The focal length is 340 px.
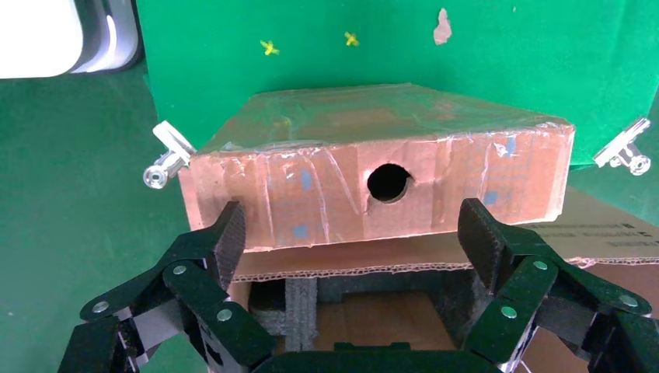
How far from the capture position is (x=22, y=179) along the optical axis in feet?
1.332

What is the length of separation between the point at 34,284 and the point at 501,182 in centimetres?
59.5

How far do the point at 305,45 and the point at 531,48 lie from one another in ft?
0.779

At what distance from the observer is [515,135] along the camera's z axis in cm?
17.8

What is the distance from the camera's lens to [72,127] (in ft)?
1.257

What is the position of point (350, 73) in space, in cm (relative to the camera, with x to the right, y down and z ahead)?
(2.0, -12.5, 36.2)

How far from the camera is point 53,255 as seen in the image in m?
0.449

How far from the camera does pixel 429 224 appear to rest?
0.172 meters

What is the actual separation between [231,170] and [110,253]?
0.397 m

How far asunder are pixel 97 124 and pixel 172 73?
11.2cm

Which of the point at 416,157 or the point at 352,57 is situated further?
the point at 352,57

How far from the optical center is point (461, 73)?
363 millimetres

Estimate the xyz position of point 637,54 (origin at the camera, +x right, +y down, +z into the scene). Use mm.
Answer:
(325, -145, 357)

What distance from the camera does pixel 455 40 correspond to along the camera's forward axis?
0.350 meters

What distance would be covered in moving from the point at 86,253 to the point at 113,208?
85mm

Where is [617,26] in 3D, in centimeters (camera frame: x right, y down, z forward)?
(29.5, -17.0, 34.7)

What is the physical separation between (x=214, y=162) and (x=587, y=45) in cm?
40.5

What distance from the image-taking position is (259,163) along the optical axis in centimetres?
15.4

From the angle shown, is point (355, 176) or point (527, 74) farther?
point (527, 74)

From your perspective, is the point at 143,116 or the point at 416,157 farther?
the point at 143,116

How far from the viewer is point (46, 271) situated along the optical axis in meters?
0.459
